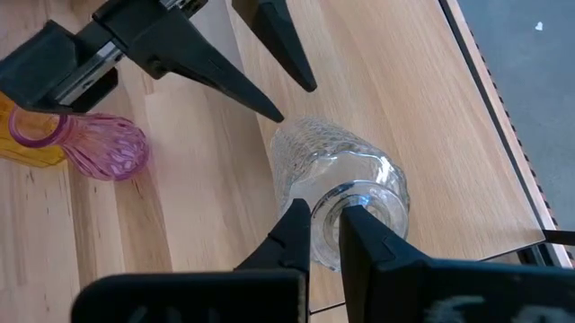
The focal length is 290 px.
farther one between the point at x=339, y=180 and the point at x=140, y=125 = point at x=140, y=125
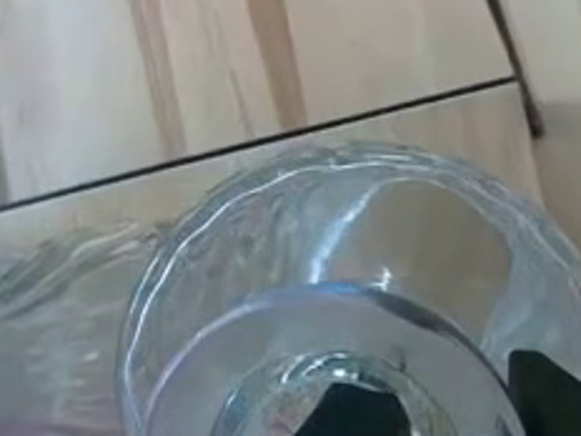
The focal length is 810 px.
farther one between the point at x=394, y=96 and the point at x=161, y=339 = point at x=394, y=96
